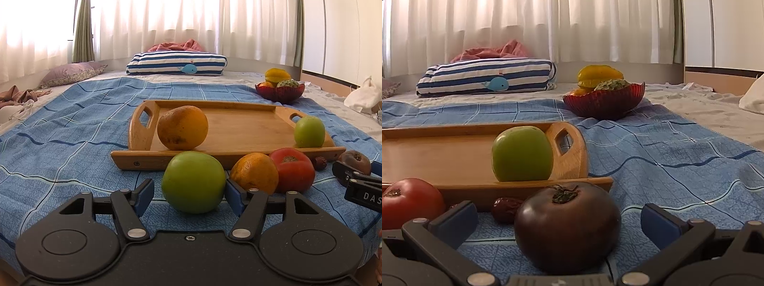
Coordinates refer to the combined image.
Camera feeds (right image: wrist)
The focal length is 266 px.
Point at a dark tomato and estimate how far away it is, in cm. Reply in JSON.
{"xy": [568, 226], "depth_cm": 13.2}
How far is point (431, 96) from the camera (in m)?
1.228
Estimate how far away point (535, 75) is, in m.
1.208
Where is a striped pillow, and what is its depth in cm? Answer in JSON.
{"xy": [486, 79], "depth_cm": 120.5}
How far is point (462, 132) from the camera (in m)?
0.433
